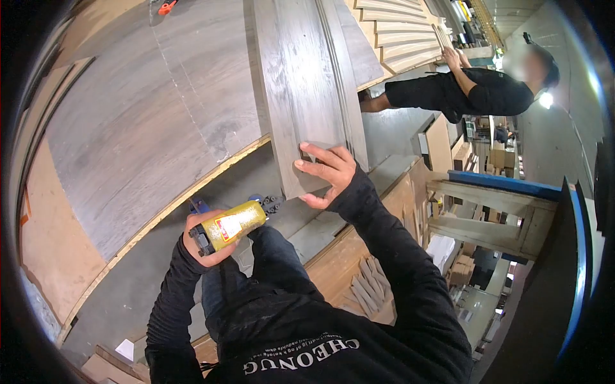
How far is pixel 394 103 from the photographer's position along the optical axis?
99.9 centimetres

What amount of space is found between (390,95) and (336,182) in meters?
0.952

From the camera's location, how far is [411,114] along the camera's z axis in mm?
1942

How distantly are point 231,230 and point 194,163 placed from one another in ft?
0.370

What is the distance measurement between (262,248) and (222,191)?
0.492m

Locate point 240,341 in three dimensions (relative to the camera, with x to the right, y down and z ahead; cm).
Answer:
(-13.4, 30.0, 27.8)

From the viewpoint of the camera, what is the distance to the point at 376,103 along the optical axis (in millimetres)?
1087

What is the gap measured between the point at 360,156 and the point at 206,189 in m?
0.884

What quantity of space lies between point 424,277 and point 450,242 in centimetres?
340.7

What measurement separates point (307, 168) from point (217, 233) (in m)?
0.167

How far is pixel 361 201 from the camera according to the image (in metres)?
0.340

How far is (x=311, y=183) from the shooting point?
0.331 metres

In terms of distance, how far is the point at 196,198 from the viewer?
938mm

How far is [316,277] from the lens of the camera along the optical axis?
104.8 centimetres

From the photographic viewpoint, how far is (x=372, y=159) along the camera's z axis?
173.0cm

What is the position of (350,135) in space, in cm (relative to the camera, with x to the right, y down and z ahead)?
(7.9, -10.1, 37.2)

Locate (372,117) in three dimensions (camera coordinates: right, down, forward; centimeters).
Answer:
(55.9, -61.7, 161.5)

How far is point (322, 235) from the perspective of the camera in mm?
1213
